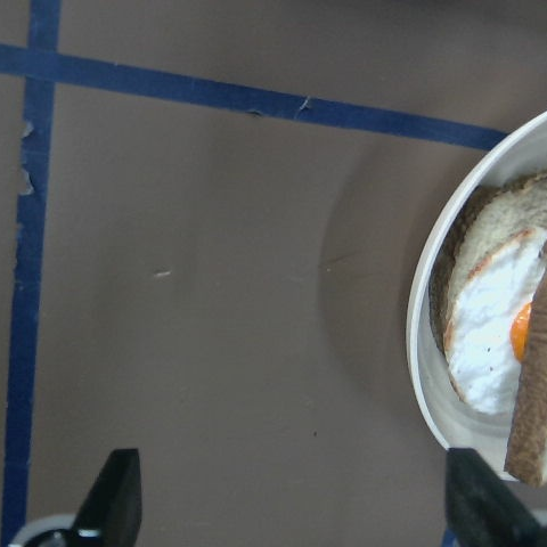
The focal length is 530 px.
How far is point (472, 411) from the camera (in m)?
0.28
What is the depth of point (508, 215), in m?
0.24
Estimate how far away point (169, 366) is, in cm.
23.2
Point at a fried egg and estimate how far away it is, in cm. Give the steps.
Location: (487, 329)
Opposite edges: (471, 406), (508, 240)
Apparent span = sqrt((508 - 471)^2 + (406 - 240)^2) = 170 px
Actual span ≈ 8.2 cm
Distance = focal length * actual span / apparent span = 530 * 8.2 / 170 = 25.6 cm
